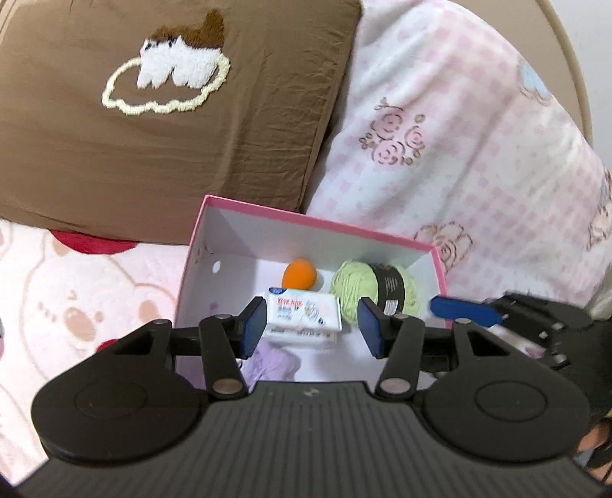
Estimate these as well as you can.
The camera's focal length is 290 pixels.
The brown cushion located at x=172, y=134 is how far from the pink checked blanket located at x=459, y=153?
A: 503 mm B: 318 mm C: 796 mm
-> B
Checking: how far is the bear-print sheet located at x=77, y=307 from my camera right now?
A: 248 mm B: 172 mm
-> A
Straight-line distance, the orange ball located at x=299, y=273 to the white tissue pack located at x=302, y=314?
A: 14 mm B: 62 mm C: 30 mm
-> B
Which is the closer of the two, the orange ball located at x=299, y=273 or the brown cushion located at x=172, y=134?
A: the brown cushion B: the orange ball
-> A
Which is further off, the pink checked blanket located at x=459, y=153 or the spot at pixel x=223, y=246?
A: the spot at pixel x=223, y=246 B: the pink checked blanket located at x=459, y=153
-> A
I want to know how far the white tissue pack located at x=302, y=314 is from the camera.
A: 434 mm B: 295 mm
-> B
please estimate depth for the open pink box located at x=314, y=220
A: 166 mm B: 301 mm C: 91 mm D: 547 mm
-> B
What's the depth of the spot at pixel x=379, y=27 in this frame?
A: 243 mm B: 414 mm
-> A
